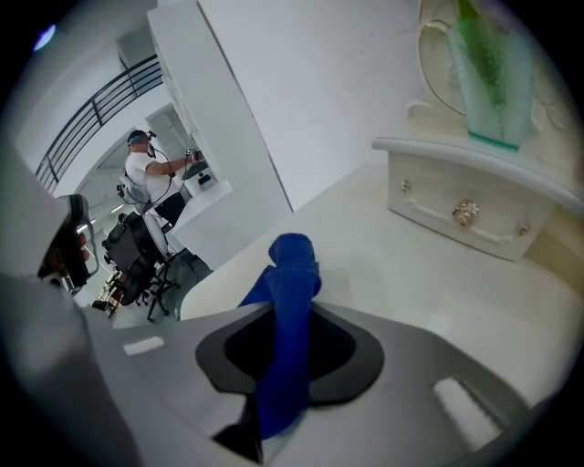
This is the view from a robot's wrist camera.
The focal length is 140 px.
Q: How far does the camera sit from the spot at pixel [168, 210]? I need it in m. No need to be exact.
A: The depth is 1.67 m.
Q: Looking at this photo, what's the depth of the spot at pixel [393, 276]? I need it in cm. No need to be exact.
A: It's 10 cm away.
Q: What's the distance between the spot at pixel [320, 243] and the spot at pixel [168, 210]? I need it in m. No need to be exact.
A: Looks like 2.46 m.
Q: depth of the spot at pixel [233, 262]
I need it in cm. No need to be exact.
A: Roughly 20 cm.
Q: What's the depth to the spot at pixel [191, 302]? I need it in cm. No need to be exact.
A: Approximately 17 cm.
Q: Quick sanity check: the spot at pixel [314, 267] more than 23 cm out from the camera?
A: No
